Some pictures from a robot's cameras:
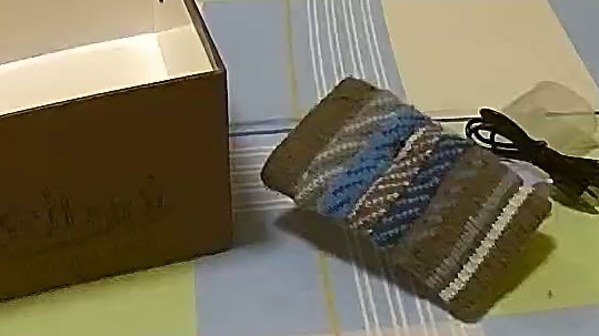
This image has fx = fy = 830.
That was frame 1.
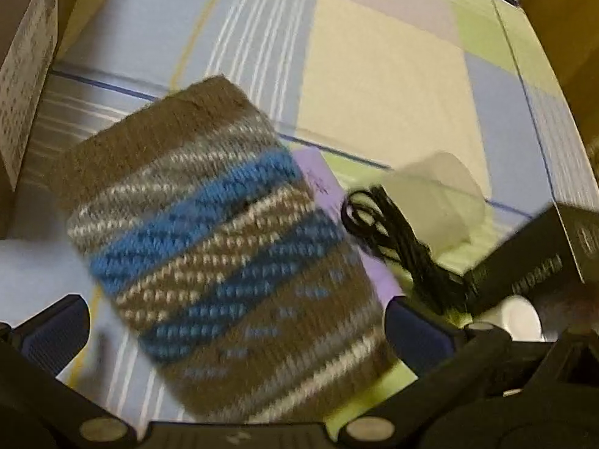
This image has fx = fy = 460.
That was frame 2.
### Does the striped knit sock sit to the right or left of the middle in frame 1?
right

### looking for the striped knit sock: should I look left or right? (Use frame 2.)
left

